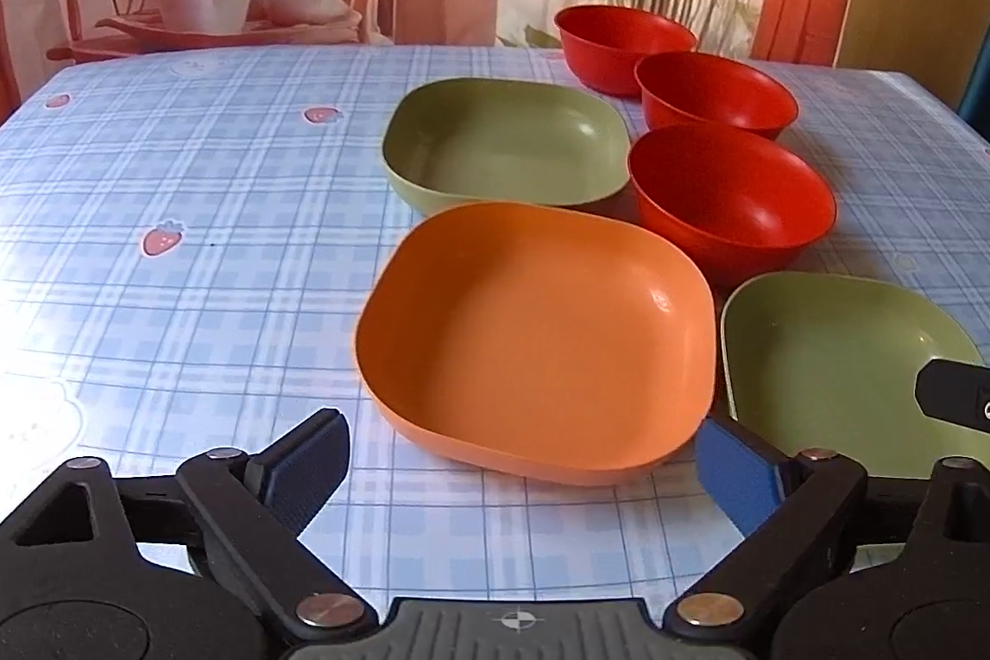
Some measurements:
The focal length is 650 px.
Does the orange plate seen at [541, 330] surpass 10 in in width? (yes/no) no
depth from camera for the table seen at [143, 203]
Answer in inches. Answer in a sentence. Its depth is about 13.5 in.
How far into the scene is the orange plate seen at [541, 330], counting from the camera, in inches? Tell me briefly. 11.3 in or so.
